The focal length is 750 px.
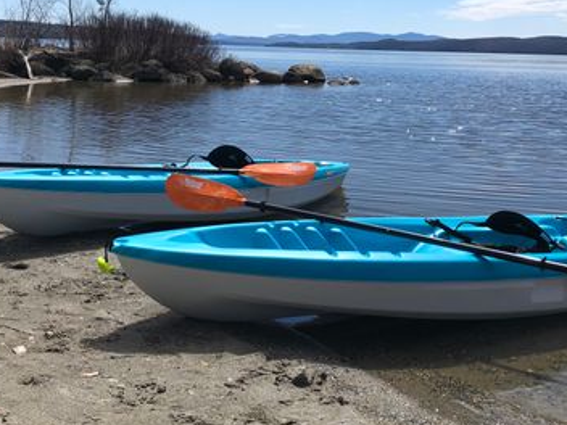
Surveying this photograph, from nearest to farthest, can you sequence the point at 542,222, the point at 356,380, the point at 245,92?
the point at 356,380, the point at 542,222, the point at 245,92

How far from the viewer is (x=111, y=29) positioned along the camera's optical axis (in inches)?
1398

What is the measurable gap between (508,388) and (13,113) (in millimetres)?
17410

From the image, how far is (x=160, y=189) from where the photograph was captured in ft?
24.8

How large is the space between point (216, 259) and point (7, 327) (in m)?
1.35

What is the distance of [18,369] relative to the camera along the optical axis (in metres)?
4.11

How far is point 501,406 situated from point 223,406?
5.50 feet

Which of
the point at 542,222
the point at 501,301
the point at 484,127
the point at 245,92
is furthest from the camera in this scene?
the point at 245,92

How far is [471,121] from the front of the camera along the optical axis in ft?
70.9

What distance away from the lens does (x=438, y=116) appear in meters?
23.1

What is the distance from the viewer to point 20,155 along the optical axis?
13.3 m

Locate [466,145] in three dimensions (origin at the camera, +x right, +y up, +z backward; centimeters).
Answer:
(402, 147, -1629)

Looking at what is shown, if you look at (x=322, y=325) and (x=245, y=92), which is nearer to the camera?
(x=322, y=325)

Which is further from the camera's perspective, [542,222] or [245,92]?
[245,92]

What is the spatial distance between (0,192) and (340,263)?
3.46 metres

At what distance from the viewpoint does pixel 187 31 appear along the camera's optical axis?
123ft

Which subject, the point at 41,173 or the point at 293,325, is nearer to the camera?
the point at 293,325

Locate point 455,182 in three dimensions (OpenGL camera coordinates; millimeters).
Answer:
(2768, 482, -11989)

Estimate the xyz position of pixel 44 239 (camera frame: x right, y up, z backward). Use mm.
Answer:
(-2272, -247, -7230)

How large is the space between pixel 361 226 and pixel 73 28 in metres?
33.9

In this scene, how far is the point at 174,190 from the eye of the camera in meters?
5.98

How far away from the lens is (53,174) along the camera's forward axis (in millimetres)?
7416

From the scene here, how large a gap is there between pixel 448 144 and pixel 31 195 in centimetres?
1138
